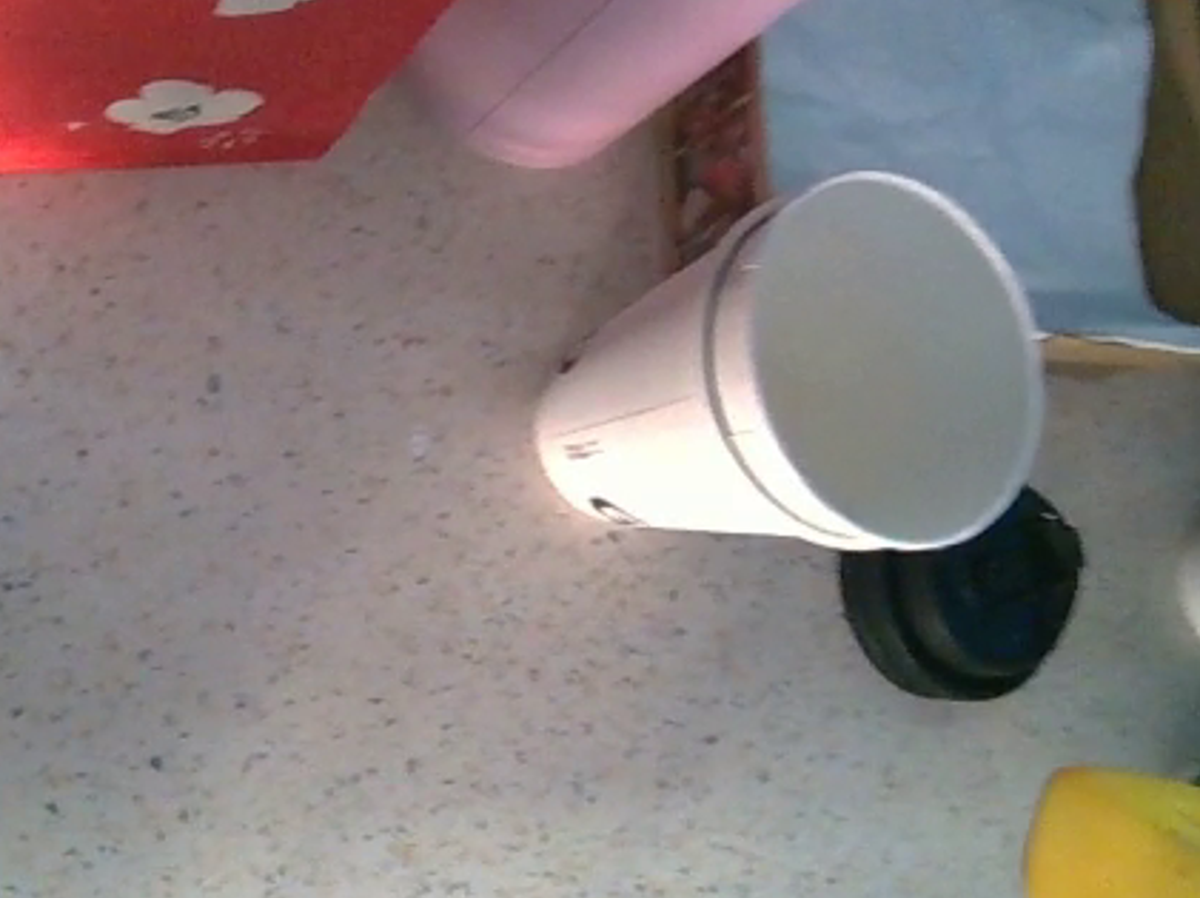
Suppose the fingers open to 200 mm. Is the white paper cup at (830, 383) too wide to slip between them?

No

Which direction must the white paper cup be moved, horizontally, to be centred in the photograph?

Left

